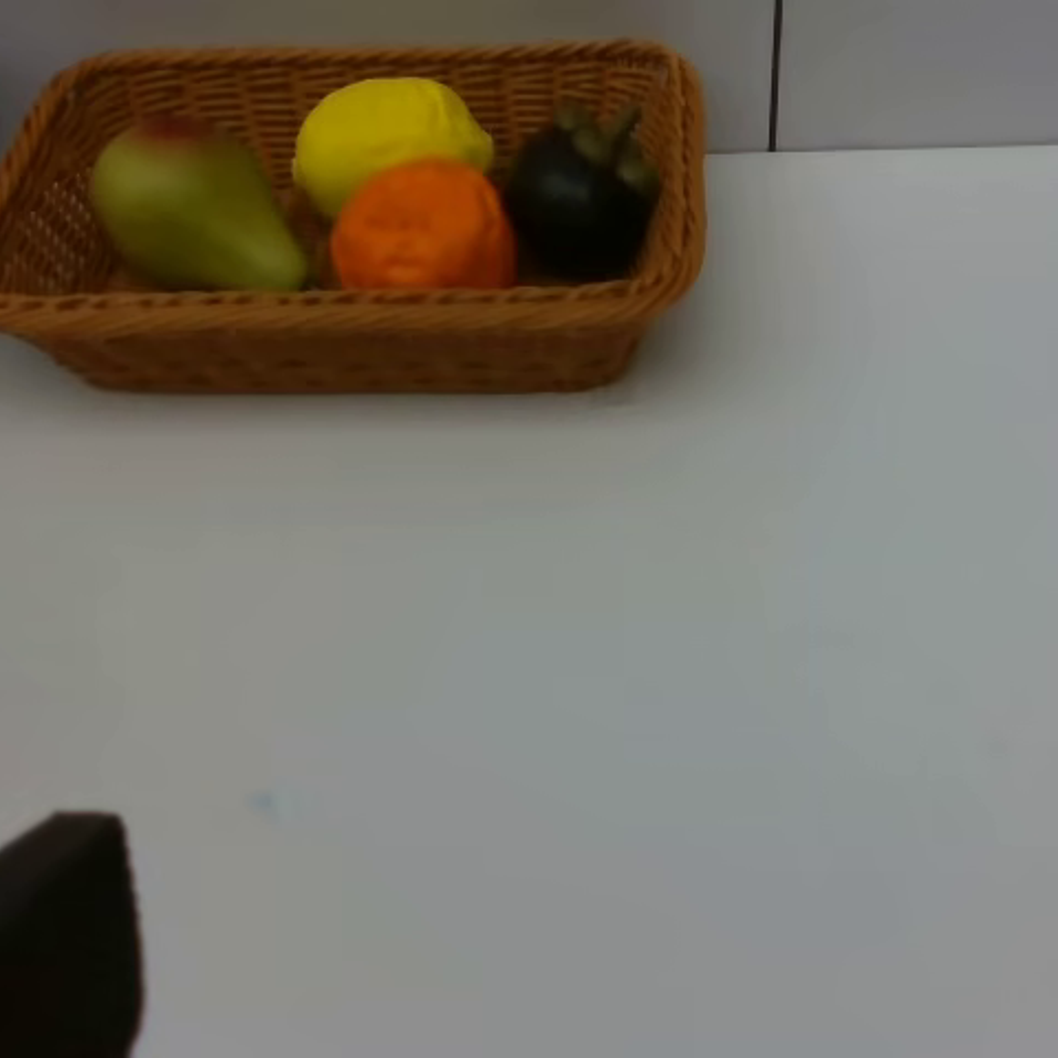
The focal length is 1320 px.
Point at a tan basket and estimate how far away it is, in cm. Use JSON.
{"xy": [34, 274], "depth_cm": 55.2}
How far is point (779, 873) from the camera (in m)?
0.396
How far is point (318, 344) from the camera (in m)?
0.514
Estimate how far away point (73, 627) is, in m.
0.473
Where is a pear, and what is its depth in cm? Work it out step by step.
Pixel: (186, 203)
Endpoints: (122, 253), (268, 180)
Apparent size = sqrt((268 - 122)^2 + (253 - 180)^2) = 163 px
Actual size: about 6.8 cm
Depth = focal length * actual size / apparent size = 1320 * 6.8 / 163 = 55.1 cm
